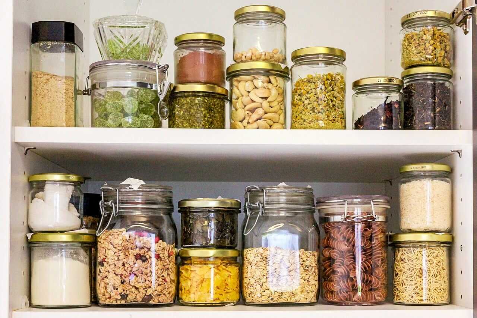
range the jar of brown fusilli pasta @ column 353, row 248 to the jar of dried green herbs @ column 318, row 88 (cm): 22
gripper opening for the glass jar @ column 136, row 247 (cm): 10
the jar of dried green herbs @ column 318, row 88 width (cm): 7
